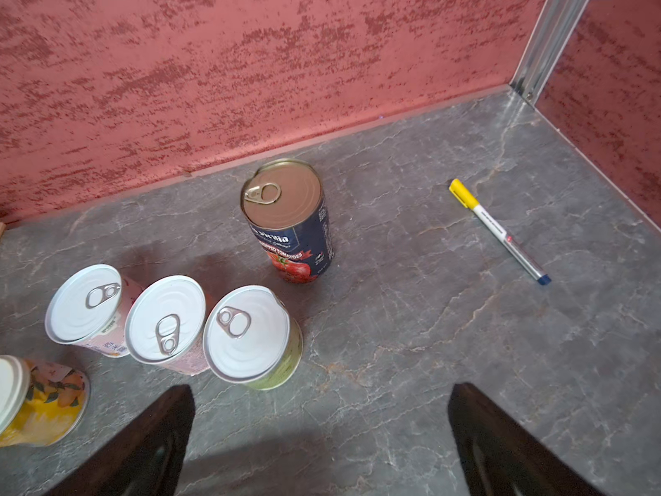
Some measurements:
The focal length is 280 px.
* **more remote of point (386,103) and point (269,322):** Point (386,103)
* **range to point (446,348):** 27.0 cm
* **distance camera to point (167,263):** 34.6 cm
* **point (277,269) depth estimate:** 30.9 cm
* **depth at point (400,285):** 30.3 cm
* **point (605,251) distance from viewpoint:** 30.0 cm
